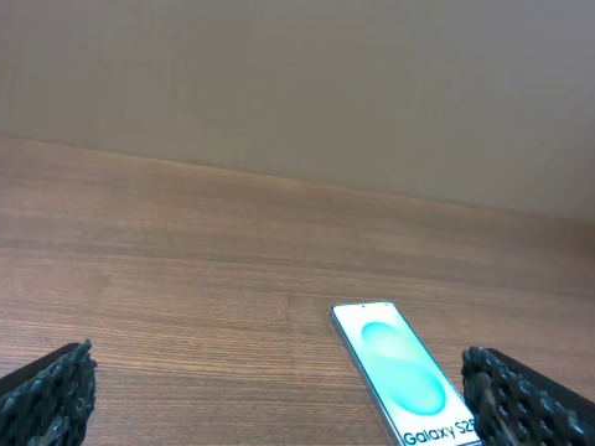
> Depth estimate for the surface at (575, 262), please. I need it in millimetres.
597 mm from the camera.
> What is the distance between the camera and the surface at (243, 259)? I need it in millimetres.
I'd say 425 mm.
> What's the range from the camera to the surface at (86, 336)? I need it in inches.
I'd estimate 11.7 in.
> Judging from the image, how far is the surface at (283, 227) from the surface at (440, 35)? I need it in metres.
0.345 m or so.
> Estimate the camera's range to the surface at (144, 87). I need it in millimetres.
549 mm.
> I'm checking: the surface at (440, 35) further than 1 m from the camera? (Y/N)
N
